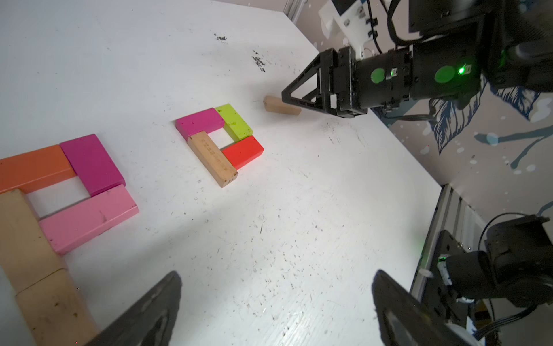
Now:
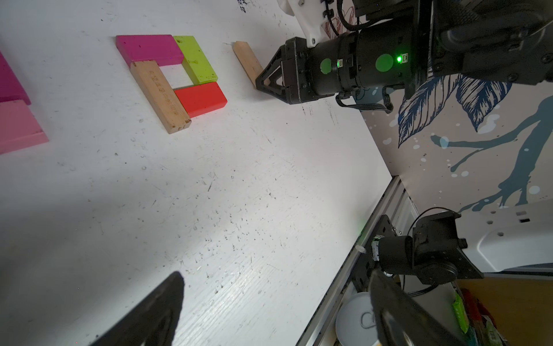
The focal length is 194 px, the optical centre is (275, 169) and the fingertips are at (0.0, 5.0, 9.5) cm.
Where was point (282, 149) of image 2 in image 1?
[319, 181]
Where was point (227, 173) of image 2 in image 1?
[274, 213]
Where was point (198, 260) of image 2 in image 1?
[262, 302]
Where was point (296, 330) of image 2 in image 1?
out of view
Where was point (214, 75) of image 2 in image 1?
[250, 130]
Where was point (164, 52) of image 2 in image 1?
[210, 122]
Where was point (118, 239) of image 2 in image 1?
[194, 288]
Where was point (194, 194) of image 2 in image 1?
[249, 238]
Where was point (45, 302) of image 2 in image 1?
out of view
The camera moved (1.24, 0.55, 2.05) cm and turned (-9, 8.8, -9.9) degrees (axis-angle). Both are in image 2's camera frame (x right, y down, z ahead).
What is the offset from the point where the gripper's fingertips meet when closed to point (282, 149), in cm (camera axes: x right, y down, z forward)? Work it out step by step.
Same point in image 1: (319, 181)
Lens distortion: small
Without the rotation = (319, 181) rotated by (9, -8.8, 9.9) degrees = (289, 155)
Shift in x = 289 - 282 = 7 px, too small to triangulate
Depth ~ 32.0 cm
Right of the camera ~ 1.1 cm
Down from the camera ~ -3.0 cm
From the fingertips = (right, down, depth) - fingertips = (1.1, -3.0, 32.0) - (0.0, 5.0, 9.5) = (1.1, -8.0, 22.5) cm
Between the fingers? no
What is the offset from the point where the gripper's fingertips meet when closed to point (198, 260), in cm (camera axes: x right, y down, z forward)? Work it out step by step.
Same point in image 1: (262, 302)
Lens distortion: small, but non-square pixels can throw off triangulation
Depth ~ 19.8 cm
Right of the camera ~ -7.8 cm
Down from the camera ~ 8.7 cm
From the fingertips = (right, down, depth) - fingertips = (-7.8, 8.7, 19.8) - (0.0, 5.0, 9.5) = (-7.8, 3.7, 10.3) cm
Between the fingers? no
